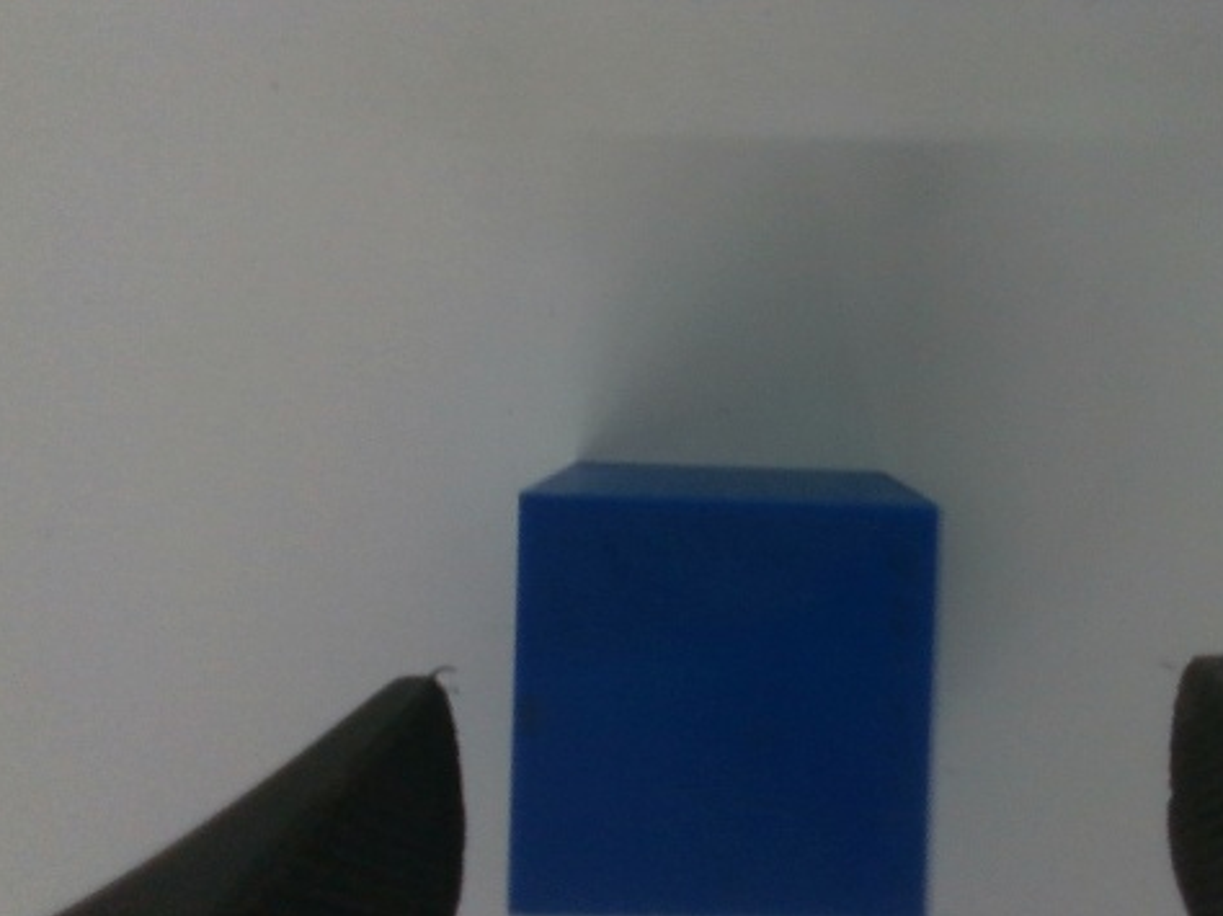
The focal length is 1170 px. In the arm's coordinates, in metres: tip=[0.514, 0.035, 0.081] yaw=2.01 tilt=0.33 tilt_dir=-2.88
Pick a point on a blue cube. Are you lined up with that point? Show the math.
Blue cube: at (726, 690)
Going straight down, the gripper lands at: (802, 674)
Offset right in the picture ≈ -0.010 m
Offset up in the picture ≈ -0.002 m
Picture right, in the arm's axes = (cos(yaw), sin(yaw)) = (cos(2.01), sin(2.01)) = (-0.425, 0.905)
Picture up, in the arm's axes = (-sin(yaw), cos(yaw)) = (-0.905, -0.425)
Move = offset right × picture right + offset up × picture up = -0.010 × (-0.425, 0.905) + (-0.002) × (-0.905, -0.425) = (0.006, -0.008) m
New position = tip + move = (0.514, 0.035) + (0.006, -0.008) = (0.520, 0.027) m
Distance to move = √(0.006² + (-0.008)²) = 0.010 m
Lined up (within 0.02 m)? 0.010 < 0.02, so yes
